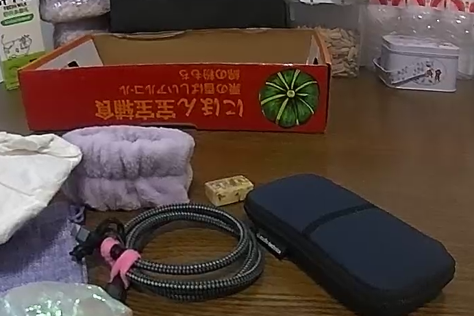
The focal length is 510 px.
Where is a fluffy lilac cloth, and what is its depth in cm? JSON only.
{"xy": [133, 167], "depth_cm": 34.8}
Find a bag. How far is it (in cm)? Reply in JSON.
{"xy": [372, 260], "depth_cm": 26.0}
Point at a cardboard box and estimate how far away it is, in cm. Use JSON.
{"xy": [262, 81], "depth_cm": 47.6}
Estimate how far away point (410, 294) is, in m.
0.241
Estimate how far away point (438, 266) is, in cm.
25.2
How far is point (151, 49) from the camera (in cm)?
70.2
